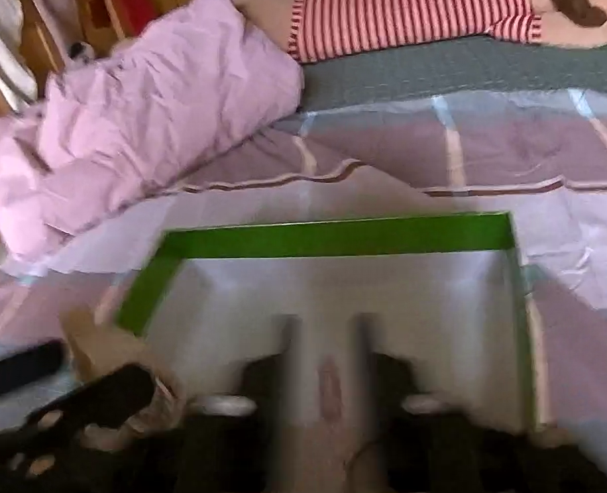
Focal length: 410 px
Prompt: How far does the watch at (103, 342) sit from the point at (8, 389), in cm? Answer in a sentence.
Response: The actual distance between the point at (8, 389) and the watch at (103, 342) is close to 6.5 centimetres.

Prompt: How much distance separates the camera from the point at (346, 228), in cm? Answer in a sentence.
Response: From the viewpoint of this photo, the point at (346, 228) is 28.5 centimetres away.

Prompt: What's the depth to the watch at (103, 342), in cm? Answer in a sentence.
Response: From where the picture was taken, the watch at (103, 342) is about 14.6 centimetres away.

Prompt: how far away is the point at (394, 196) from the camera in this shot
In cm, please. Answer in a sentence.
Response: In camera coordinates, the point at (394, 196) has a depth of 37.4 centimetres.

Prompt: How far back from the point at (448, 167) is the point at (152, 210) along the optical axis, in cm? Answer in a sentence.
Response: The camera's distance to the point at (152, 210) is greater than its distance to the point at (448, 167) by 11.0 centimetres.

Prompt: Give me the range from the camera to the point at (8, 389). In cm, please. Answer in a sentence.
Response: From the viewpoint of this photo, the point at (8, 389) is 14.5 centimetres away.

Prompt: depth of the point at (28, 323)
In cm, please. Answer in a sentence.
Response: From where the picture was taken, the point at (28, 323) is about 41.9 centimetres away.

Prompt: camera to the point at (526, 361) distance pls
In cm, please. Answer in a sentence.
Response: Measured from the camera, the point at (526, 361) is 18.5 centimetres away.

